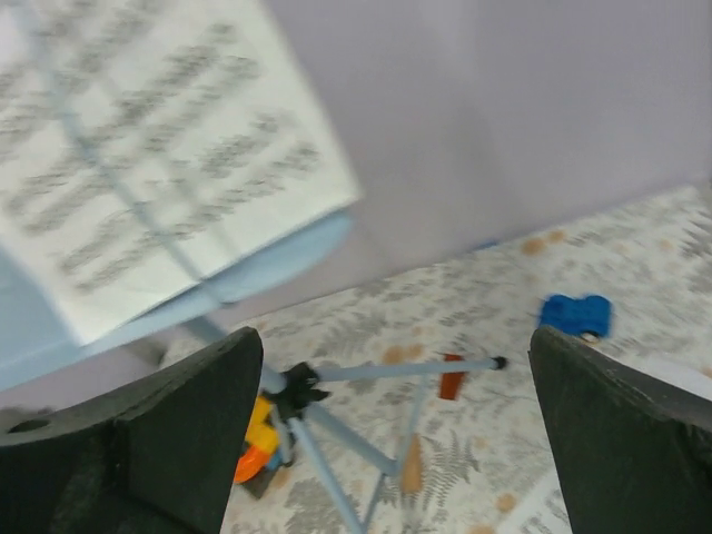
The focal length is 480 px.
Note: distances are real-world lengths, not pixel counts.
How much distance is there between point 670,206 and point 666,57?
220 millimetres

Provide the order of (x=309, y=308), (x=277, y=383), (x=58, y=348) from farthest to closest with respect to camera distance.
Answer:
(x=309, y=308) → (x=277, y=383) → (x=58, y=348)

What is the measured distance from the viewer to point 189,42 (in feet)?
0.673

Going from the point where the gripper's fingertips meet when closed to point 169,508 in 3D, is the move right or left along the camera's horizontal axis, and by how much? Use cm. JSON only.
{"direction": "left", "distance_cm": 4.7}

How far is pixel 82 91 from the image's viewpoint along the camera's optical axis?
0.757 ft

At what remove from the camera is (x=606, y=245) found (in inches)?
27.31

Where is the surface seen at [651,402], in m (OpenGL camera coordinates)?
(0.050, -0.023, -0.077)

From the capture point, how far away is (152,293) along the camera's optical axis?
274 millimetres

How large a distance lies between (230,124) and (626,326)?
57.9 centimetres

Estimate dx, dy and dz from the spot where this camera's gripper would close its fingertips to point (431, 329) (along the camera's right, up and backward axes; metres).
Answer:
(0.110, -0.082, -0.625)

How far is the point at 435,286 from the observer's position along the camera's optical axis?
2.714 ft

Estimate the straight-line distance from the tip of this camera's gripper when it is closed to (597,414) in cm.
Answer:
6.7

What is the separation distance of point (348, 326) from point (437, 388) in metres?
0.235

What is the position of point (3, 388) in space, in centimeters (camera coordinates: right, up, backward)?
(-22.0, -7.7, -31.9)

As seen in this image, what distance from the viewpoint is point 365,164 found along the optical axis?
0.729 m

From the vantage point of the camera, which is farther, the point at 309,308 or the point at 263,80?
the point at 309,308

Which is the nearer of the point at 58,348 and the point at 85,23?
the point at 85,23

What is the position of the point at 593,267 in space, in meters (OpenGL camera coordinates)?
(0.352, -0.001, -0.682)

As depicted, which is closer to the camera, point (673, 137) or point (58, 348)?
point (58, 348)

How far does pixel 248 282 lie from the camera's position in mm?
241

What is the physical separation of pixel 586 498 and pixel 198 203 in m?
0.208

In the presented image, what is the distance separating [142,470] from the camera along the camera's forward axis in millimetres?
82

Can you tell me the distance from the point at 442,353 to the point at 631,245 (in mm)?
322

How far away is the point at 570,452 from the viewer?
0.355 ft

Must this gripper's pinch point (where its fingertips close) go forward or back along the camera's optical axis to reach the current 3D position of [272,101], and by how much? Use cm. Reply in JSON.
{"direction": "forward", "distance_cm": 5.7}

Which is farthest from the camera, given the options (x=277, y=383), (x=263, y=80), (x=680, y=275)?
(x=680, y=275)

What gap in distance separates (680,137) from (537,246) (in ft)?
0.828
